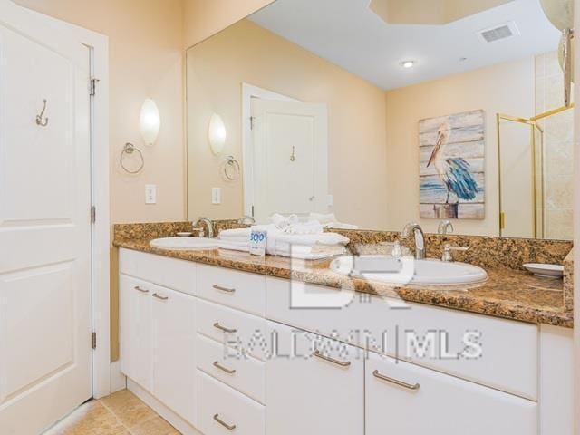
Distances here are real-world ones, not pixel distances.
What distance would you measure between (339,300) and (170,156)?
5.63 ft

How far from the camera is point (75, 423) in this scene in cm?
176

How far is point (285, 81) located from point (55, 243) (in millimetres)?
1406

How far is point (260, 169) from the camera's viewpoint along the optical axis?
2.12 metres

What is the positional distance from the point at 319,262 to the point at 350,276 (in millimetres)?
304

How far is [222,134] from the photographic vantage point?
2354 mm

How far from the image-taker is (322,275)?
1062 mm

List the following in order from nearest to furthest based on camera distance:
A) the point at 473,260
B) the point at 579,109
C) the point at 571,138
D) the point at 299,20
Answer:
the point at 579,109 < the point at 571,138 < the point at 473,260 < the point at 299,20

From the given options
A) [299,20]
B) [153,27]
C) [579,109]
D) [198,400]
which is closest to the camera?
[579,109]

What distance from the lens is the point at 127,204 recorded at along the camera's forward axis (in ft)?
6.98

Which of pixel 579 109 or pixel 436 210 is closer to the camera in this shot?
pixel 579 109

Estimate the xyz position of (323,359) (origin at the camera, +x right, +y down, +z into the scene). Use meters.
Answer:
(0.10, 0.41, 1.07)

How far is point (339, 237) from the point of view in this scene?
1.60 metres

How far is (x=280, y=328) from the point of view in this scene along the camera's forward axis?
3.90 ft

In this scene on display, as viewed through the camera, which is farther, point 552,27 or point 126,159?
point 126,159

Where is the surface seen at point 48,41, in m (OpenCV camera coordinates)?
(-1.13, -0.82, 1.72)

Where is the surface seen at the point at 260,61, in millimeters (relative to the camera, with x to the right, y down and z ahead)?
(-167, -885, 2082)

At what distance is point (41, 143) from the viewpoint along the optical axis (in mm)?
1696

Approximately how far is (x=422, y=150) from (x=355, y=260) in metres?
0.53

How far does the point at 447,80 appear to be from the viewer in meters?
1.35

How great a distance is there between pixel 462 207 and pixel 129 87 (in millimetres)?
1895

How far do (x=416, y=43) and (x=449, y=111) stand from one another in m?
0.31

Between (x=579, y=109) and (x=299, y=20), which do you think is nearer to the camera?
(x=579, y=109)
